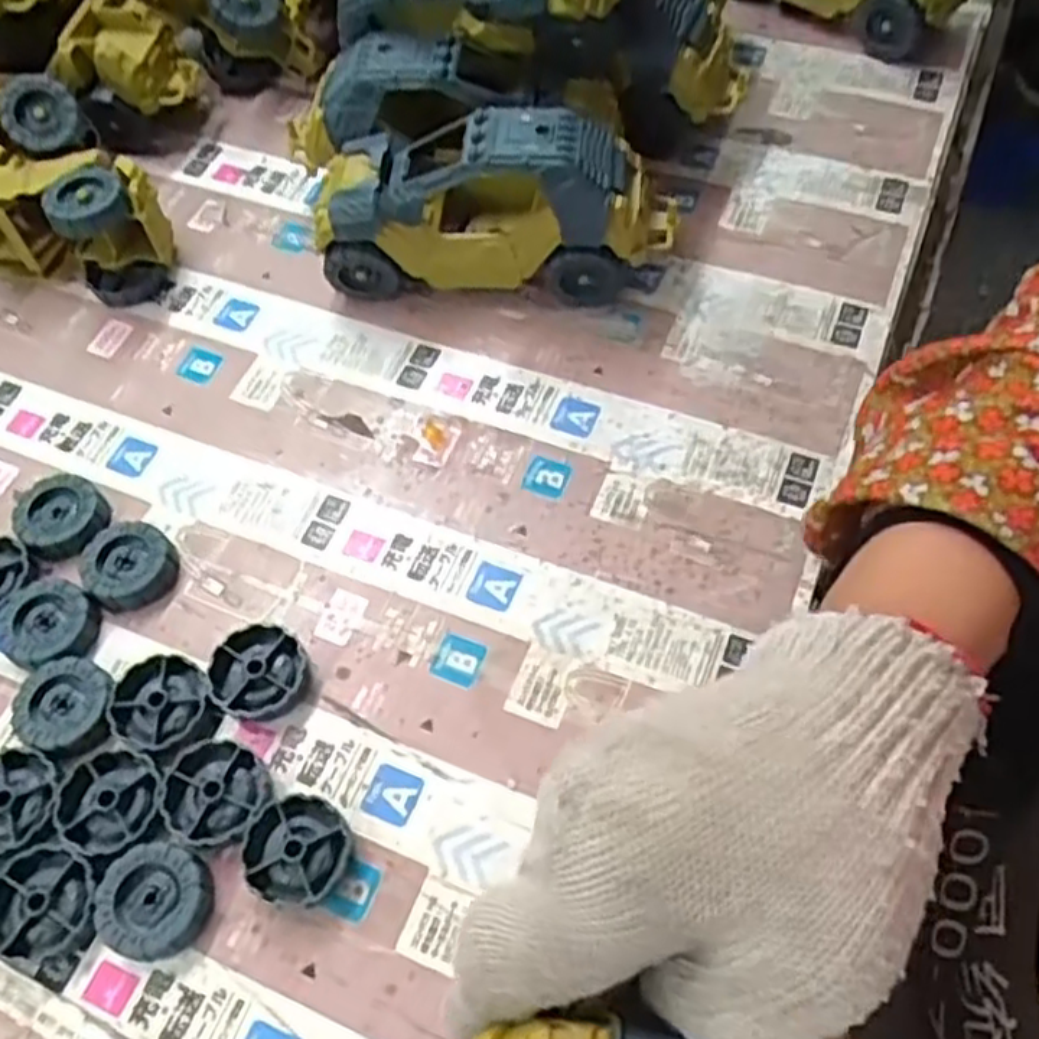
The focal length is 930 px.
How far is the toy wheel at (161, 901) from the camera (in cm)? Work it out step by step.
Opposite edges: (153, 840), (153, 962)
Actual size ≈ 4.4 cm
Apparent size = 962 − 840 = 122 px
Distance = focal length × actual size ÷ apparent size = 930 × 4.4 ÷ 122 = 33.5 cm
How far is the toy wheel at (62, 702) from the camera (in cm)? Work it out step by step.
Opposite edges: (11, 706), (108, 706)
Actual size ≈ 3.9 cm
Apparent size = 108 − 11 = 97 px
Distance = focal length × actual size ÷ apparent size = 930 × 3.9 ÷ 97 = 37.4 cm
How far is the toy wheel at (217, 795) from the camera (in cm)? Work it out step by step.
Opposite edges: (161, 797), (274, 797)
Actual size ≈ 4.3 cm
Apparent size = 274 − 161 = 113 px
Distance = focal length × actual size ÷ apparent size = 930 × 4.3 ÷ 113 = 35.4 cm
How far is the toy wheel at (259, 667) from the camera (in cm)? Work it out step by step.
Opposite edges: (207, 673), (310, 673)
Actual size ≈ 4.2 cm
Apparent size = 310 − 207 = 103 px
Distance = focal length × actual size ÷ apparent size = 930 × 4.2 ÷ 103 = 37.9 cm
